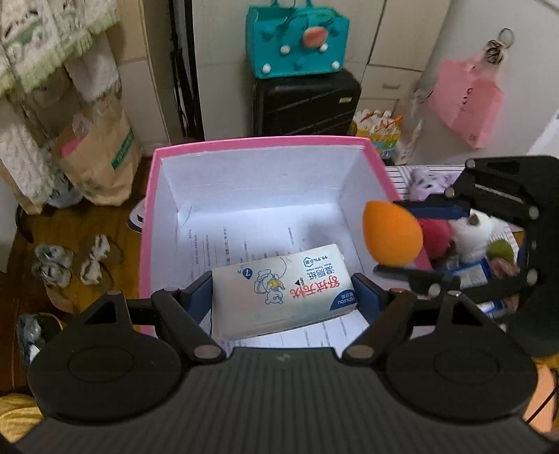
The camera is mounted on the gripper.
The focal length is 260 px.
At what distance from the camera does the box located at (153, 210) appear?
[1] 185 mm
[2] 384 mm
1
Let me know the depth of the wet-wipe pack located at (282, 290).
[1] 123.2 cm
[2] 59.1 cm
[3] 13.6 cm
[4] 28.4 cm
3
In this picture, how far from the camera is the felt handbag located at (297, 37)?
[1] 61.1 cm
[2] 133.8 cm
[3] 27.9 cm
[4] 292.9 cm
1
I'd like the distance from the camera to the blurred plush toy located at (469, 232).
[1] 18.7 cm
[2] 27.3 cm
2
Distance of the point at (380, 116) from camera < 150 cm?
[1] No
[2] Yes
2
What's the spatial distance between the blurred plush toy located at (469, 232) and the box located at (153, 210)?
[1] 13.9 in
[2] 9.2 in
1
